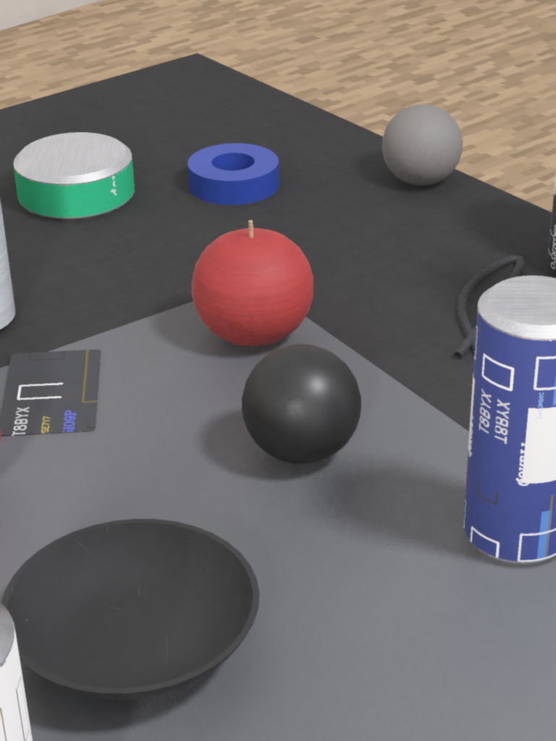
Query: Between the bowl at (x=131, y=608) and the can at (x=74, y=176), which is nearer the lens?
Result: The bowl
Query: Report the depth value at the ball at (x=301, y=404).
Result: 72.2 centimetres
Query: How far apart are the ball at (x=301, y=404) and the bowl at (x=131, y=608) in real space, point to point?
Result: 13.6 centimetres
Query: camera to pixel (x=351, y=404) distance pls
Result: 73.5 centimetres
Query: Using depth, how far is pixel (x=49, y=147) from the can at (x=74, y=176)?
Result: 5.6 centimetres
Query: How far apart are pixel (x=517, y=395) and pixel (x=444, y=495) in real space, point to point?
Result: 11.7 centimetres
Query: Give me the direct distance from pixel (x=351, y=404) to pixel (x=48, y=207).
Result: 36.5 centimetres
Query: Pixel (x=517, y=395) vs pixel (x=396, y=165), which is nearer the lens?
Result: Pixel (x=517, y=395)
